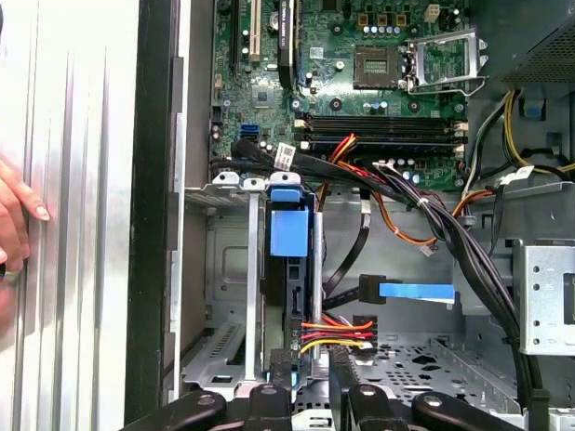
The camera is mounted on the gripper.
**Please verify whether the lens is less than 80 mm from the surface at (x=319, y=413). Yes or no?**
no

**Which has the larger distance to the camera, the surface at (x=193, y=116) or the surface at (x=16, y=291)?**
surface at (x=16, y=291)

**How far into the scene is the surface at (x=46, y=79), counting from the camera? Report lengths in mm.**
381

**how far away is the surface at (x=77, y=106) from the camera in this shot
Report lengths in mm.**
379

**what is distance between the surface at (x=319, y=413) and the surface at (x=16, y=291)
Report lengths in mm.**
341

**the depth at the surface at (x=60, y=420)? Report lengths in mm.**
363

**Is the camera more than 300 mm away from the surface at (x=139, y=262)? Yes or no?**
no

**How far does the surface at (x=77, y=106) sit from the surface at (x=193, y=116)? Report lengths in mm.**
165

